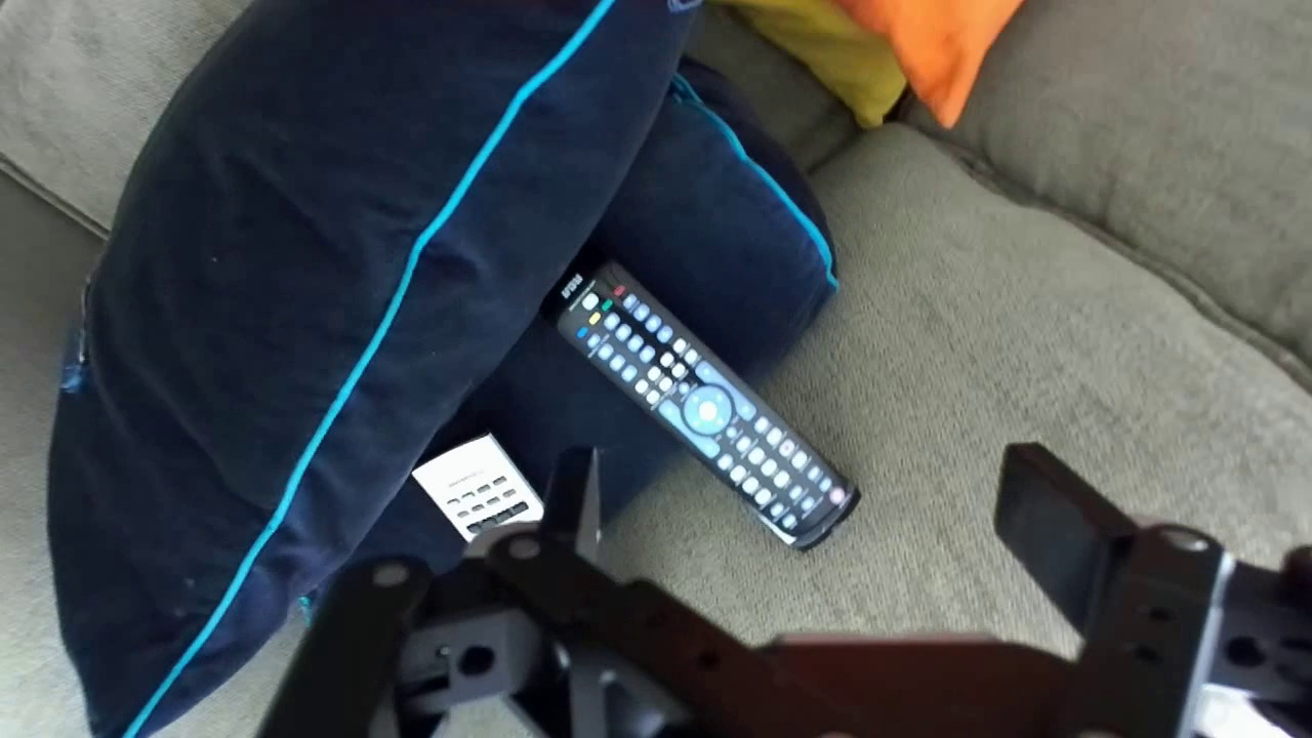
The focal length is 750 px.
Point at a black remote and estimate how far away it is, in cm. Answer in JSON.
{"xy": [608, 316], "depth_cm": 39.5}
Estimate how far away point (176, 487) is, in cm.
33.1
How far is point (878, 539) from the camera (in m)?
0.43
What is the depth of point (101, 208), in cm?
60.0
